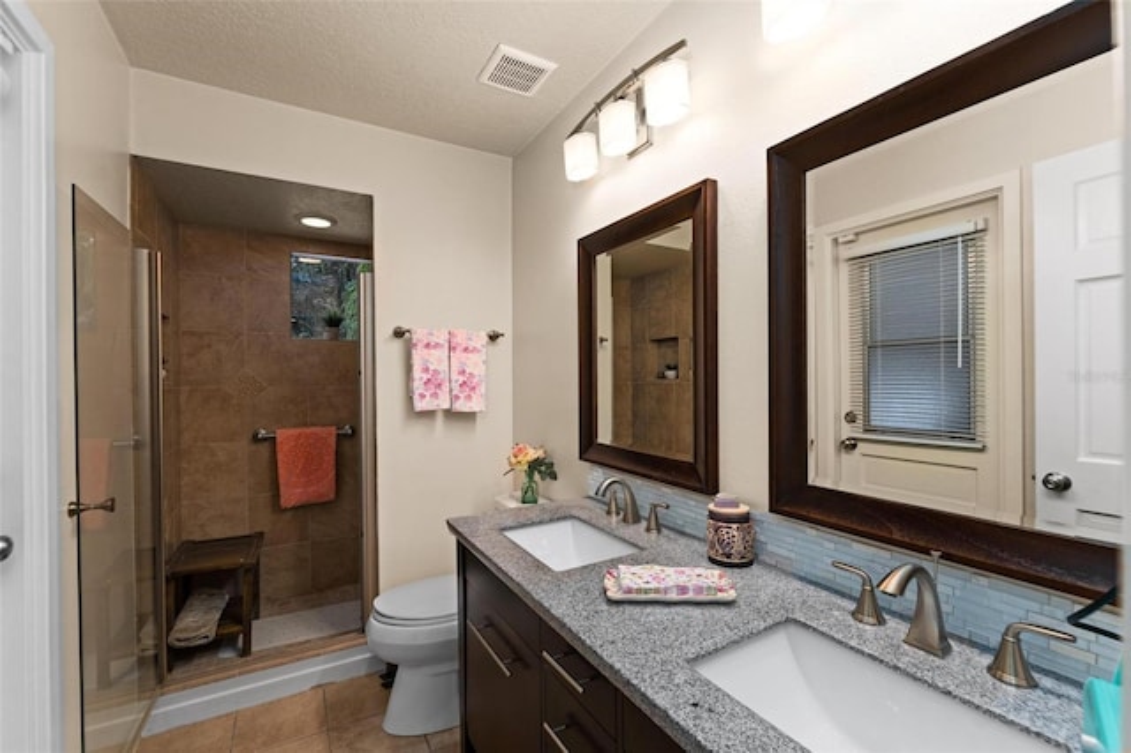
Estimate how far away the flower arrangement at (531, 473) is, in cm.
215.8
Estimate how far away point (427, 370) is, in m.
2.320
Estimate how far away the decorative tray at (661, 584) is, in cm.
102.1
